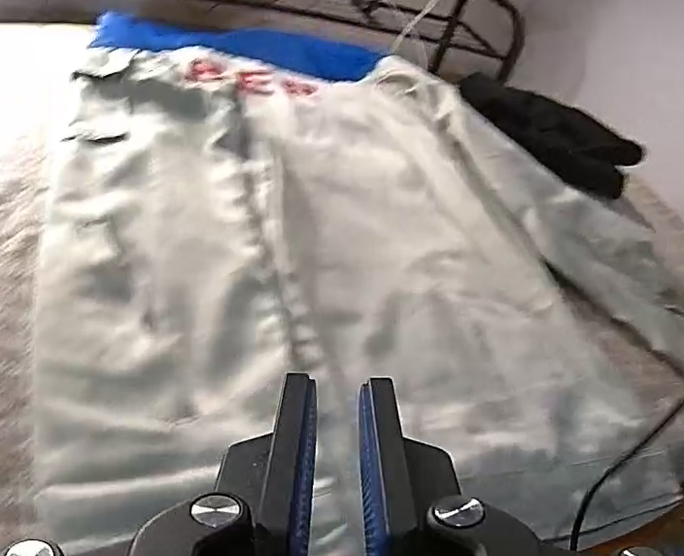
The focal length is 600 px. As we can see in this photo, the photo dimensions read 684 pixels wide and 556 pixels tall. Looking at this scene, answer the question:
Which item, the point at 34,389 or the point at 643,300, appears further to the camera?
the point at 643,300

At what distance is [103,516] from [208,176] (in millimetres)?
296

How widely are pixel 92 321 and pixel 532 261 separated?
377 mm

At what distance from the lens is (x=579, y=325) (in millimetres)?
473

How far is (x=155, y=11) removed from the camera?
129.4 cm

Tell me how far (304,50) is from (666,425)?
1.993 feet

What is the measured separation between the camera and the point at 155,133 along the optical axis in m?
0.467

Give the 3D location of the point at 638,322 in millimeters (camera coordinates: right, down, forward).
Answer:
(292, 46, 534)

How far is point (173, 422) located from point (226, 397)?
3.7cm

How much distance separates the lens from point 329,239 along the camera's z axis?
0.470 metres

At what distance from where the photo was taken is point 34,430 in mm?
282

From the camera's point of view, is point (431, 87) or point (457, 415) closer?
point (457, 415)

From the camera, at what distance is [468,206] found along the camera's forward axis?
56.0cm

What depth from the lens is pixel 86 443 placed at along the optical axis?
0.257 meters

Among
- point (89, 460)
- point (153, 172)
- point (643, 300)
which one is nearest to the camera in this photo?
point (89, 460)

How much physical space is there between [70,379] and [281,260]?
177mm

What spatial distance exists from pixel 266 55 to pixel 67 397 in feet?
1.804

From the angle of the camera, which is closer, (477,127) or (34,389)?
(34,389)

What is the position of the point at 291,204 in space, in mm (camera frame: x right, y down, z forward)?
(-41, -60, 488)

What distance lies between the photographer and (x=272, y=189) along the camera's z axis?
0.467 meters

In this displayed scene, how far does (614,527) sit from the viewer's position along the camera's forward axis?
363mm

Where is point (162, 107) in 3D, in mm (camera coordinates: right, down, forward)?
(-163, -154, 508)

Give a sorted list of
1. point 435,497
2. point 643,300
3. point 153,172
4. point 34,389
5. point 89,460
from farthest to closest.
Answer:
point 643,300, point 153,172, point 34,389, point 89,460, point 435,497
